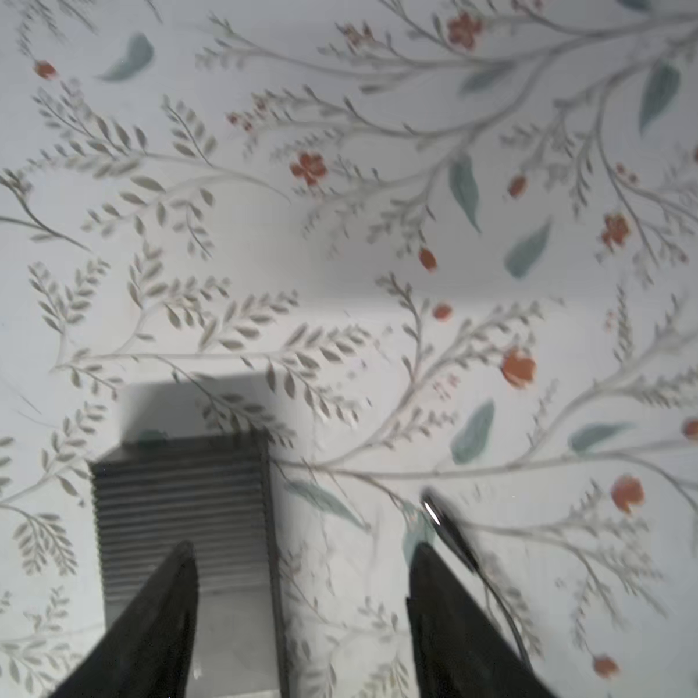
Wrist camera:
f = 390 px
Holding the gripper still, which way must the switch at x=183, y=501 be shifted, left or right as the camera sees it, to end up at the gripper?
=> Right.
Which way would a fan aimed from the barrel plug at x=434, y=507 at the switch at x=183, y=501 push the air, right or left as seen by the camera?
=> Left.
